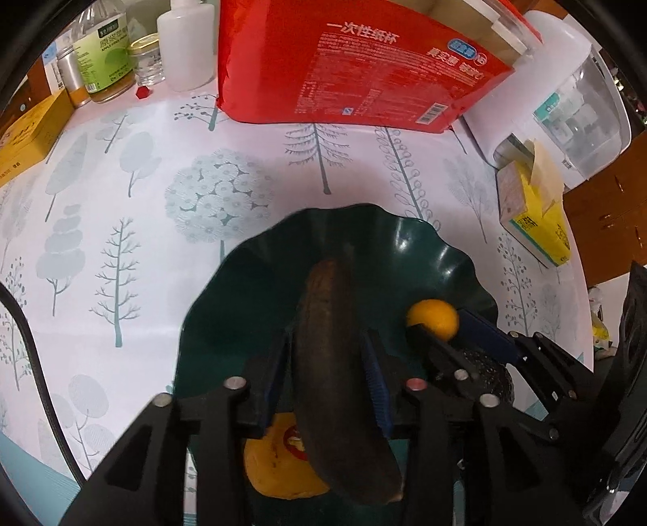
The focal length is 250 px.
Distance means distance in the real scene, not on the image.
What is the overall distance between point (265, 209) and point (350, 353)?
0.405 feet

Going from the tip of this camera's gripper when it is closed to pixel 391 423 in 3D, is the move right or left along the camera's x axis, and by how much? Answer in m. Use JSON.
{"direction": "right", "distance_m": 0.021}

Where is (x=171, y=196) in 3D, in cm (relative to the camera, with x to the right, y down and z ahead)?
(-11.6, -6.0, 16.0)

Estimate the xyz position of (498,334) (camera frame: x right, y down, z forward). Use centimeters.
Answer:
(11.4, 3.9, 12.8)

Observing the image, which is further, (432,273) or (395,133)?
(395,133)

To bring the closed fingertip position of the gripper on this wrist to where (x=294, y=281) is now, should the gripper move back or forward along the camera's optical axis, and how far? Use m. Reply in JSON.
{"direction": "forward", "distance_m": 0.025}

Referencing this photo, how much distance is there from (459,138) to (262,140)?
0.277 metres

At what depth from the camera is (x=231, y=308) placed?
0.133 meters

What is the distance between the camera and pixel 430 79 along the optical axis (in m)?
0.158

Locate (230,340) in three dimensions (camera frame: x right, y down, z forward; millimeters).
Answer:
(-52, 37, 131)

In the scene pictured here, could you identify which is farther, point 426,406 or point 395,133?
point 395,133

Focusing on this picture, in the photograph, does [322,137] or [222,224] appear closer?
[222,224]

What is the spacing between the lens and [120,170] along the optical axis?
0.500 feet

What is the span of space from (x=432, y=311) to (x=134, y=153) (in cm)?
27.8

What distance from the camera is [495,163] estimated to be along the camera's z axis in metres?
0.271

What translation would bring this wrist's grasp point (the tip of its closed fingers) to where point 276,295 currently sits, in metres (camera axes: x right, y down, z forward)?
(-0.027, -0.022, 0.019)

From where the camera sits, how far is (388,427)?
0.062 metres

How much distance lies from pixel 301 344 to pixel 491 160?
361 mm

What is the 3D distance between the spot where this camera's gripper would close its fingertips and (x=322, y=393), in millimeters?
44

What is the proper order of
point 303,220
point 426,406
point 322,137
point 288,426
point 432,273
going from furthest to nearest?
point 322,137 → point 432,273 → point 303,220 → point 288,426 → point 426,406

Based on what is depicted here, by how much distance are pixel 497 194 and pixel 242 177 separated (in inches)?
12.45

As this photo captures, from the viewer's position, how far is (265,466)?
0.328 ft

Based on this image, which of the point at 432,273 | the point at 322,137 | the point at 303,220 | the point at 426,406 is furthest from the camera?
the point at 322,137

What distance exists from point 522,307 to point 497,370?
6.19 inches

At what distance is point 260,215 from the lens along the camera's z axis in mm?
173

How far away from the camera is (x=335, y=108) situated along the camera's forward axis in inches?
7.61

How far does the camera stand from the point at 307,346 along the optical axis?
9.7cm
